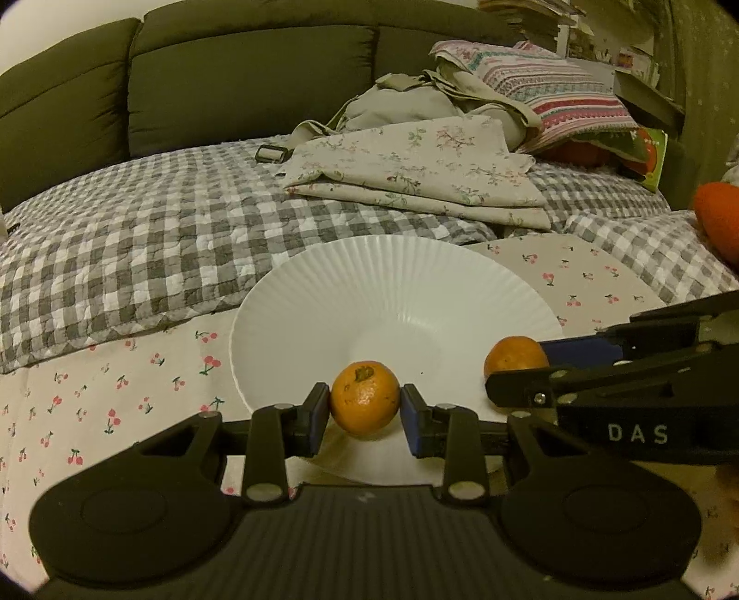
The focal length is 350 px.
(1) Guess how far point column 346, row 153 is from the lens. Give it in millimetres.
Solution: approximately 425 mm
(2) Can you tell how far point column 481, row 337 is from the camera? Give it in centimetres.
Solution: approximately 23.7 cm
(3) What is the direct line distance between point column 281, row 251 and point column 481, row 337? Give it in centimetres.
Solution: approximately 17.6 cm
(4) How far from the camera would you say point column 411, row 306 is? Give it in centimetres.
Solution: approximately 26.6 cm
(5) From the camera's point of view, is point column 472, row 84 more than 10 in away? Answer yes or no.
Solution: yes
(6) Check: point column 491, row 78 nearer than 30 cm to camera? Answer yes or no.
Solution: no
